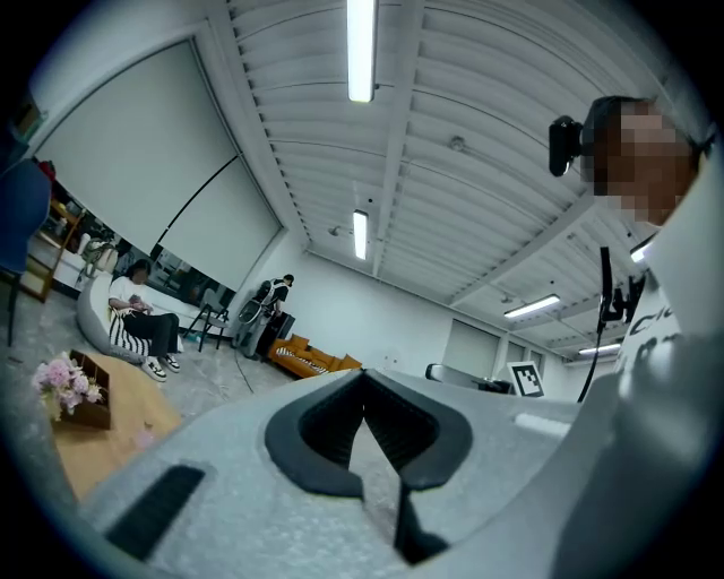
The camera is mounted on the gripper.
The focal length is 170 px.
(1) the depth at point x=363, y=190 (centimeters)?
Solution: 218.3 centimeters
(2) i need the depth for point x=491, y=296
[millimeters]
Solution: 2965 millimeters
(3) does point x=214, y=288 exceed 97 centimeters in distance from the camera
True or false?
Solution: true
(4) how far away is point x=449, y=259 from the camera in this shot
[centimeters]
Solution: 267.7 centimeters
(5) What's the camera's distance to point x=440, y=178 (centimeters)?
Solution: 157.4 centimeters
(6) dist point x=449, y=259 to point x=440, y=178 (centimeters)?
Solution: 147.0 centimeters
